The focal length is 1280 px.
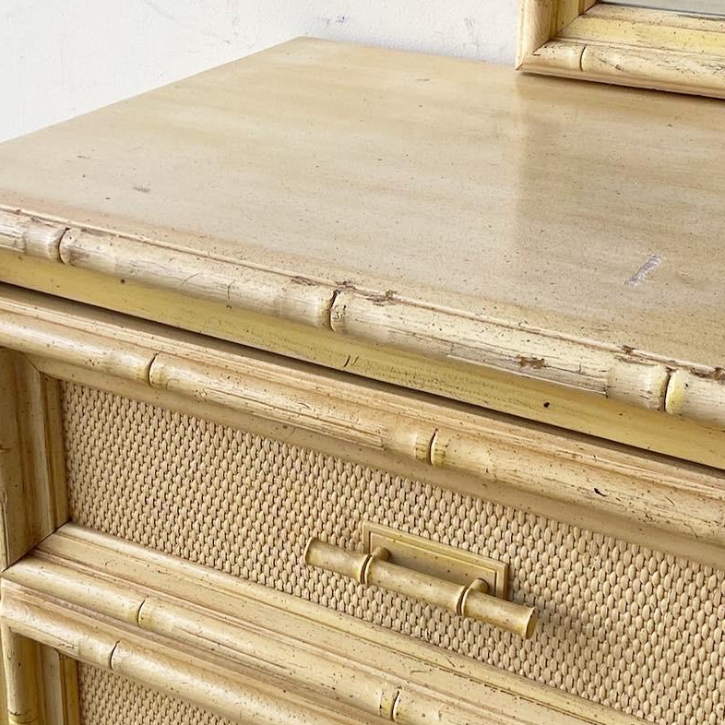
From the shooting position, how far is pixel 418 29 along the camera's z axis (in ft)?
3.63

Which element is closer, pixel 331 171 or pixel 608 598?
pixel 608 598

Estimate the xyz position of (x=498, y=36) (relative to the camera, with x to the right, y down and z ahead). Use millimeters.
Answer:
(115, -276, 1070)

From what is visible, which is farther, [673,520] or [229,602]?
[229,602]

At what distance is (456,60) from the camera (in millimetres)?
1057

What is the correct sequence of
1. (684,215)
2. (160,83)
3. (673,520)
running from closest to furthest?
(673,520) → (684,215) → (160,83)

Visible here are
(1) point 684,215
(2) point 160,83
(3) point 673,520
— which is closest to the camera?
(3) point 673,520

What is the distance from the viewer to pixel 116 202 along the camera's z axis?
29.1 inches

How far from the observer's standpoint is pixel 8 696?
2.96 feet

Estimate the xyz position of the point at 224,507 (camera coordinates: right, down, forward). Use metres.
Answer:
(-0.08, 0.09, 0.78)

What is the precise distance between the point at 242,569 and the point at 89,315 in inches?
7.1

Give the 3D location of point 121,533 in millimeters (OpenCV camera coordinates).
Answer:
(-157, 111, 836)

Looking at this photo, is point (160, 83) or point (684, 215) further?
point (160, 83)

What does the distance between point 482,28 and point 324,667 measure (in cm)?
58

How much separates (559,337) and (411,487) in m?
0.15

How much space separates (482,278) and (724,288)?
12 cm

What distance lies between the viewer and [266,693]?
795 mm

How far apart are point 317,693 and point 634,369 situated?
310 millimetres

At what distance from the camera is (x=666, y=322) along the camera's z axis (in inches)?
23.7

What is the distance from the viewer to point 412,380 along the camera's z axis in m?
0.66

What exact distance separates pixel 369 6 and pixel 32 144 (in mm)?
401

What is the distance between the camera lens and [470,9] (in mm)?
1074

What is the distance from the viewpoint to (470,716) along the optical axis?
717 millimetres
